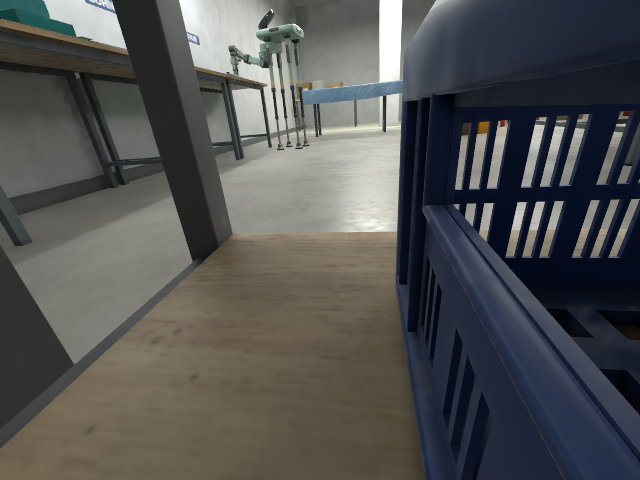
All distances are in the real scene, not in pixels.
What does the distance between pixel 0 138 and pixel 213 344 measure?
2.219 meters

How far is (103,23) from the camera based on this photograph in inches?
83.04

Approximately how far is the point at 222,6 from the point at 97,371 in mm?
5079

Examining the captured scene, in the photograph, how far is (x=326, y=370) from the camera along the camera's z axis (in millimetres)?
168

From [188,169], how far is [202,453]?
272 millimetres

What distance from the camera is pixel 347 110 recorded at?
8.519 meters

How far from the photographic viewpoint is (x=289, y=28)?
2968 mm

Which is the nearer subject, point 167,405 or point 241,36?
point 167,405

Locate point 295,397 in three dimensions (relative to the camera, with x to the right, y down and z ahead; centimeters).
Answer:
(-1.4, 8.7, 15.4)

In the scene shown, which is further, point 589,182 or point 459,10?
point 589,182

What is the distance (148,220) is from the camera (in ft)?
4.241

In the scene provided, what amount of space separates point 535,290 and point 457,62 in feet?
0.667

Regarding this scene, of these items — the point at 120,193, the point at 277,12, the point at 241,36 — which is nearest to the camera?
the point at 120,193

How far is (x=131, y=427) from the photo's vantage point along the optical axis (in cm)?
14.6

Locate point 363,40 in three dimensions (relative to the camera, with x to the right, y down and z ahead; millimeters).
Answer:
(1210, -5548, 7714)

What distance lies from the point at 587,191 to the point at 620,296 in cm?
7.9

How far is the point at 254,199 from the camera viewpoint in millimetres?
1479

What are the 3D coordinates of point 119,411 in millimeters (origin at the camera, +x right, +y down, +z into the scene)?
(-112, 96, 155)

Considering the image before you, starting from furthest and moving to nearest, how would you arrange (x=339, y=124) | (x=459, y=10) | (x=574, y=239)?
(x=339, y=124) → (x=574, y=239) → (x=459, y=10)

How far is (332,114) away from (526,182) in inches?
320.91

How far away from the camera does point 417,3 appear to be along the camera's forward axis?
7202 mm

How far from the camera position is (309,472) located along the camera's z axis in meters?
0.121
